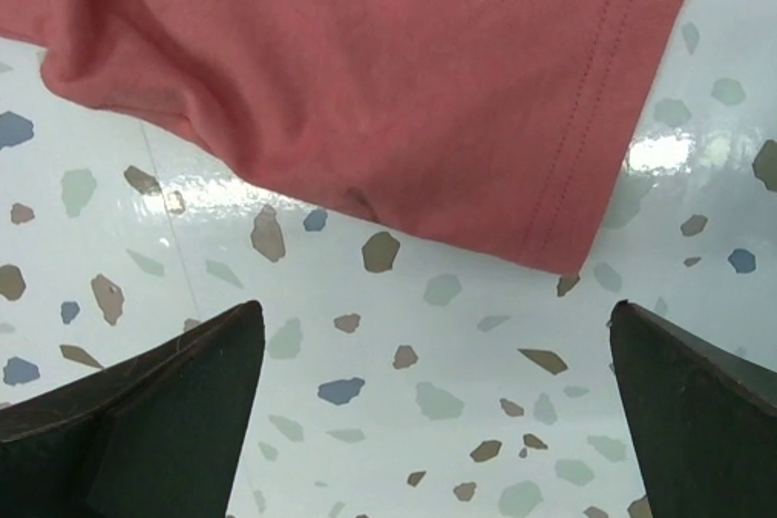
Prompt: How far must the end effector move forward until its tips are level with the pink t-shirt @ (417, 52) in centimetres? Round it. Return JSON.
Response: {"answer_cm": 8}

